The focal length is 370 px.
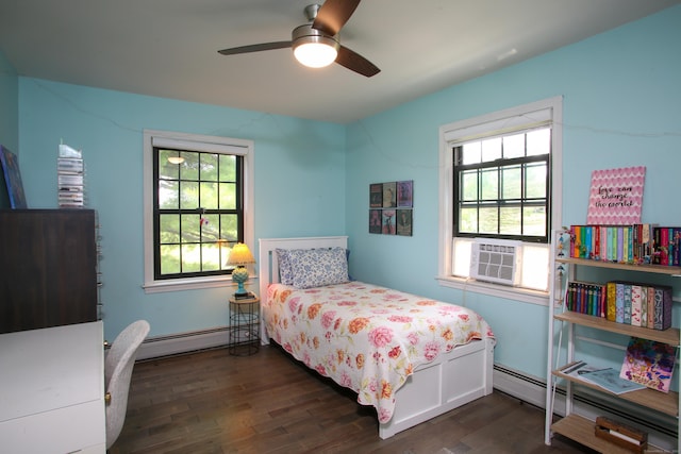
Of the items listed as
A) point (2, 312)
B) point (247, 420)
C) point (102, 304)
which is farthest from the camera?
point (102, 304)

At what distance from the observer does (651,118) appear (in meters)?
2.14

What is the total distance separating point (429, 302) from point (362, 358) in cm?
89

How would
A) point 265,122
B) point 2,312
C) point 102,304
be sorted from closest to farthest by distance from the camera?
1. point 2,312
2. point 102,304
3. point 265,122

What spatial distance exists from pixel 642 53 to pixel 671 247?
116cm

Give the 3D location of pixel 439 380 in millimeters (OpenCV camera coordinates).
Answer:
(683, 1051, 2555)

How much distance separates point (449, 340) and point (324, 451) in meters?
1.08

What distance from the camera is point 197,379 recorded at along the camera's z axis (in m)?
3.17

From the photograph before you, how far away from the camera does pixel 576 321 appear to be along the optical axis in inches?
84.0

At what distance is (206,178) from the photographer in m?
3.98

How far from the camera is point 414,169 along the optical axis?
371cm

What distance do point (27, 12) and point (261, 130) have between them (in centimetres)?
226

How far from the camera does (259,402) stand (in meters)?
2.77

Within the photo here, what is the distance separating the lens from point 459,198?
340 centimetres

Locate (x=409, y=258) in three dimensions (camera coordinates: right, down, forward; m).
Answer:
(0.70, 0.32, 3.78)

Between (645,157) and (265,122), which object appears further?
(265,122)

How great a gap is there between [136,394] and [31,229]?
147cm

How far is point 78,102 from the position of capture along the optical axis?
3279 mm

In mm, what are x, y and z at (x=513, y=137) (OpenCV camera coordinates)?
(1378, -713, 2969)

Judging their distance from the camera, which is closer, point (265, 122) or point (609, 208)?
point (609, 208)

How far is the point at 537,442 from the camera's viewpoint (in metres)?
2.25

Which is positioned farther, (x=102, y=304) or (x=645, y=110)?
(x=102, y=304)

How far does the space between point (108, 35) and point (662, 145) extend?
339cm
